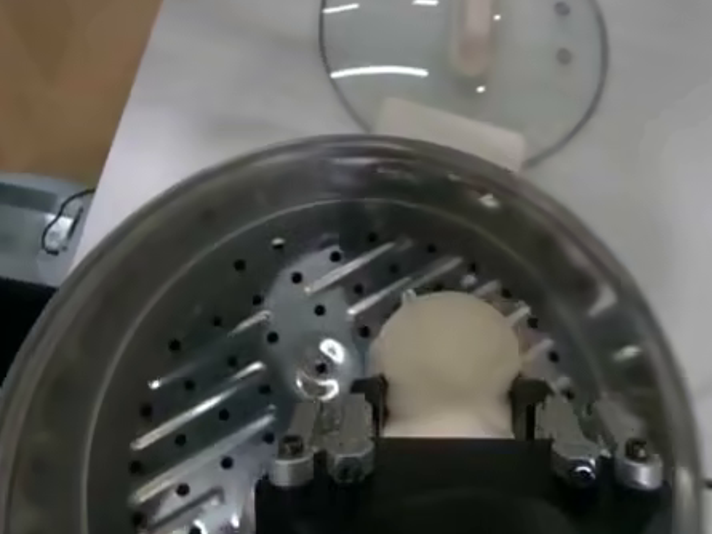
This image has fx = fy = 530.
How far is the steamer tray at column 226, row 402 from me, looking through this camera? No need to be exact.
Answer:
Roughly 12 in.
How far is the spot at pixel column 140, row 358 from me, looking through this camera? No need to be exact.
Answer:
Roughly 12 in.
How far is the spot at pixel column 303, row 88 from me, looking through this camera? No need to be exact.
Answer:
Roughly 19 in.
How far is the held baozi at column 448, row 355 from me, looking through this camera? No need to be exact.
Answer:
Roughly 8 in.
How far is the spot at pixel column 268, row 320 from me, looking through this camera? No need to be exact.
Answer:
Roughly 12 in.
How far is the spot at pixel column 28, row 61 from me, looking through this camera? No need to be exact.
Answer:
Roughly 52 in.
